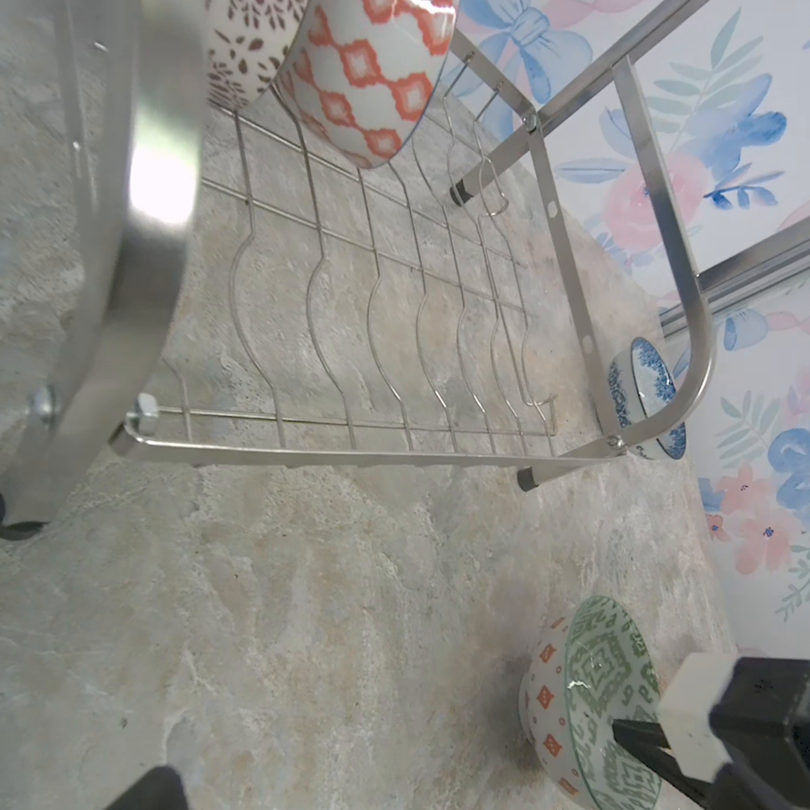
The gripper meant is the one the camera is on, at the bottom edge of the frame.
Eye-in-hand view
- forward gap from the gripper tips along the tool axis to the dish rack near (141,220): 0.035 m
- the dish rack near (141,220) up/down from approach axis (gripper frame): 0.084 m up
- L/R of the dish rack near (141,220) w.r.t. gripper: left
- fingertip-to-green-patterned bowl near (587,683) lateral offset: 0.098 m right
